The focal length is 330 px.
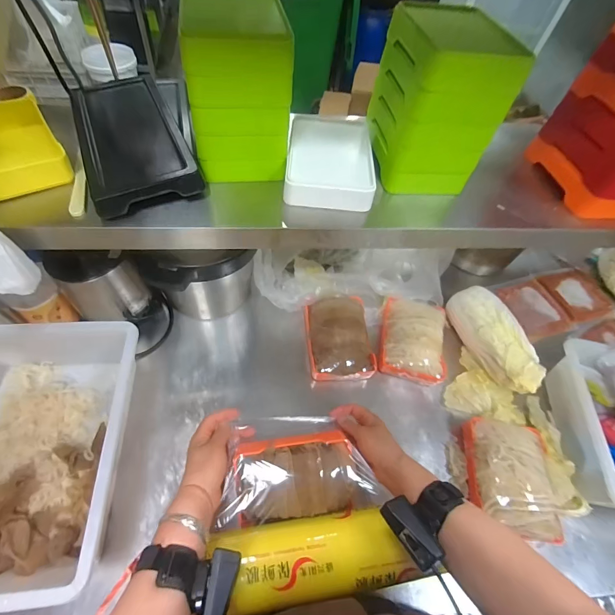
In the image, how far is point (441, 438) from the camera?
1.928ft

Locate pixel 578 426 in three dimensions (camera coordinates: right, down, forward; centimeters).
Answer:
(44.1, 19.5, 56.1)

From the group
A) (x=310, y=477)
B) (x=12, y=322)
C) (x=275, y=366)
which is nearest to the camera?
(x=310, y=477)

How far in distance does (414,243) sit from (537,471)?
18.09 inches

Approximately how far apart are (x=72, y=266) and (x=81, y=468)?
0.987ft

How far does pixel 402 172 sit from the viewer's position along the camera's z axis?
0.458 m

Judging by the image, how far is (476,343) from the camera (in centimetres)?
65.2

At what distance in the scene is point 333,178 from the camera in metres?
0.427

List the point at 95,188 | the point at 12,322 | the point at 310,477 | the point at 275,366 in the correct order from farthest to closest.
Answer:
1. the point at 275,366
2. the point at 12,322
3. the point at 310,477
4. the point at 95,188

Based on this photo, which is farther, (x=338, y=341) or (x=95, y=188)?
(x=338, y=341)

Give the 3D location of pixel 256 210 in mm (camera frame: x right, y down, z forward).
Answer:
(-102, -189, 643)

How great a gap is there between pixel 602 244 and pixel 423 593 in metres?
0.915

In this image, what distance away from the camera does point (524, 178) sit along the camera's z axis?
573 mm

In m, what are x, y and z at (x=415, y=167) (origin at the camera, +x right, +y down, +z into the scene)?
(0.142, -0.186, 0.456)

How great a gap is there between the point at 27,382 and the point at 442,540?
668mm

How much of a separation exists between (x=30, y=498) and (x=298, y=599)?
15.07 inches

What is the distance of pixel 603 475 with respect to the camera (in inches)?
19.56

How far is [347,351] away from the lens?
0.605 metres

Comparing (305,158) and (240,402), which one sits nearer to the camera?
(305,158)

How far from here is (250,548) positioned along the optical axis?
39.3cm

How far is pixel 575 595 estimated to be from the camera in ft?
0.955

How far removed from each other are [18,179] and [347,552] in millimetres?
628

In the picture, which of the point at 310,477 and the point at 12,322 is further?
the point at 12,322
